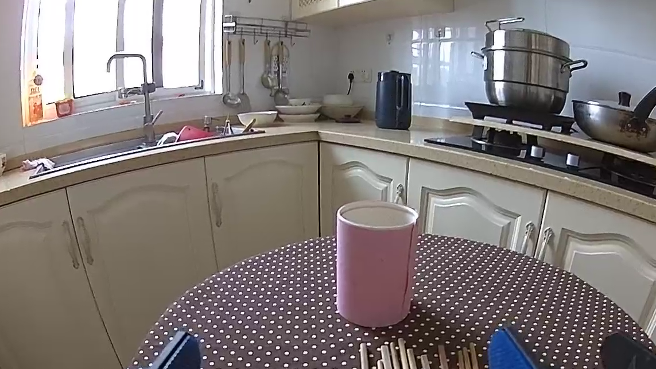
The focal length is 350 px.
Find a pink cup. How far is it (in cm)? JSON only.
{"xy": [376, 234], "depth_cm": 32.2}
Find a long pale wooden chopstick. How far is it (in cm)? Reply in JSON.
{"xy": [364, 353], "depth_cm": 31.2}
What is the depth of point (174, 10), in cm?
127.6
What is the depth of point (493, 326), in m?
0.354
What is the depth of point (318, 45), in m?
1.724
